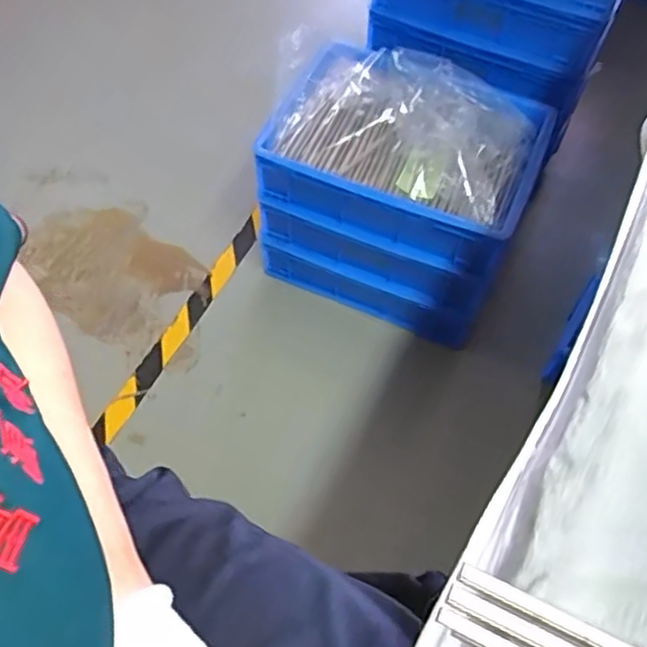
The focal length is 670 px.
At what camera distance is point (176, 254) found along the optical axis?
1.233m

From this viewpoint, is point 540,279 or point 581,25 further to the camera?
point 540,279

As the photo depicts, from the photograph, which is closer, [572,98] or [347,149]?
[347,149]

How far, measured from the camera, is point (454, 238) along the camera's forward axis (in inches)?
38.83

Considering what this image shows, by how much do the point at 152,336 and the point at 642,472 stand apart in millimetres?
966

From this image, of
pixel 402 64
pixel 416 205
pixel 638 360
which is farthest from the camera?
pixel 402 64

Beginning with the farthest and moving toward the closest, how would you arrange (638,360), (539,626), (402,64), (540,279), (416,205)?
1. (540,279)
2. (402,64)
3. (416,205)
4. (638,360)
5. (539,626)

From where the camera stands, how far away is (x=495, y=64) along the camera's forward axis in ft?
3.656

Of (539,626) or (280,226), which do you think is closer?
(539,626)

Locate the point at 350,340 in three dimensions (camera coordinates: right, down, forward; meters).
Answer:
(0.049, 0.030, 1.217)

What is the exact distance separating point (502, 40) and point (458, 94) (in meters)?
0.146

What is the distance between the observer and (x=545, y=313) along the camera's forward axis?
1.117 metres

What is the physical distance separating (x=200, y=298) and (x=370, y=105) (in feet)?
1.483

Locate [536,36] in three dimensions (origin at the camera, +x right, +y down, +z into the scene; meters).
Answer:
(0.336, -0.453, 1.053)

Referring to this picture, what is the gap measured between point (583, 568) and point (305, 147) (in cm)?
83.2

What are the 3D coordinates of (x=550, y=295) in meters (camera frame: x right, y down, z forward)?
(0.380, -0.047, 1.122)

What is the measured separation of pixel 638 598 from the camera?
0.874 feet

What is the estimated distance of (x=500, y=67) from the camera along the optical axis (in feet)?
3.658

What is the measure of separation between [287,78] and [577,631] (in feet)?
3.092

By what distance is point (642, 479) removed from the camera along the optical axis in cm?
29.2

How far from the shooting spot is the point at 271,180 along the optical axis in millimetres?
1036

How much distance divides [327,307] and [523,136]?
44.8 centimetres

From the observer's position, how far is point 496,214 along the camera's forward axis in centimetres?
95.3
